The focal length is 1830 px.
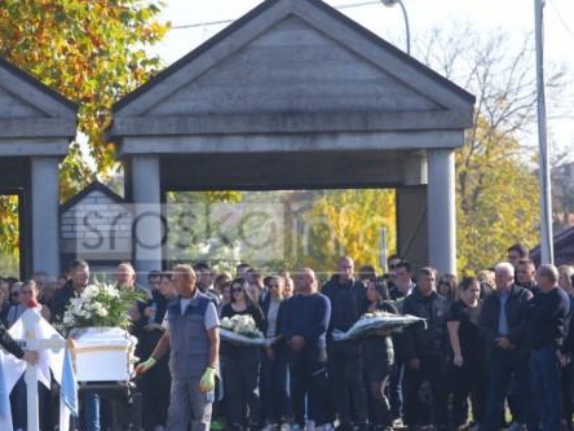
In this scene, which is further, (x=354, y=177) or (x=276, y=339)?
(x=354, y=177)

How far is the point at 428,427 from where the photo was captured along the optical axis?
70.1 ft

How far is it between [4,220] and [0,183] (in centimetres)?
704

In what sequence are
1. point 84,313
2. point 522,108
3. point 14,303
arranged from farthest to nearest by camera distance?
point 522,108 → point 14,303 → point 84,313

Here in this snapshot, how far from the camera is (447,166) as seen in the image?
2603 centimetres

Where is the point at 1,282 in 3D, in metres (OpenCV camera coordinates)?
(-3.27, 0.77, 20.95)

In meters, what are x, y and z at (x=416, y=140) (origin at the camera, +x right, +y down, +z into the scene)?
(1.81, -1.05, 25.63)

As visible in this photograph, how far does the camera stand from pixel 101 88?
33.0m

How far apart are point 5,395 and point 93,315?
1.10 m

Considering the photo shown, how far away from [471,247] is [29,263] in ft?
149

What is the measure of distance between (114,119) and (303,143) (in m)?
2.67

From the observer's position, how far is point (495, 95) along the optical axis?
230 ft

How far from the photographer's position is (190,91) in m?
25.4

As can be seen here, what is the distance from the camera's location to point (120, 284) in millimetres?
19190

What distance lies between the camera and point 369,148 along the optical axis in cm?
2563

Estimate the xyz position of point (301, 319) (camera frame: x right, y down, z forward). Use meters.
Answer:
(0.17, 1.19, 21.03)

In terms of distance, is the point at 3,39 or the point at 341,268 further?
the point at 3,39

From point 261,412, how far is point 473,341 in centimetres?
268

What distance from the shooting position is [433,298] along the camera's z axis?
2098 cm

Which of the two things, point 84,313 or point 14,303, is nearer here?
point 84,313

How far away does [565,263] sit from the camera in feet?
125

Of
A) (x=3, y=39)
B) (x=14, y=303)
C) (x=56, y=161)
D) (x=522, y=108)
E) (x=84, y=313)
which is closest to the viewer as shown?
(x=84, y=313)

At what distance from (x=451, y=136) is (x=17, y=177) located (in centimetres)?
699
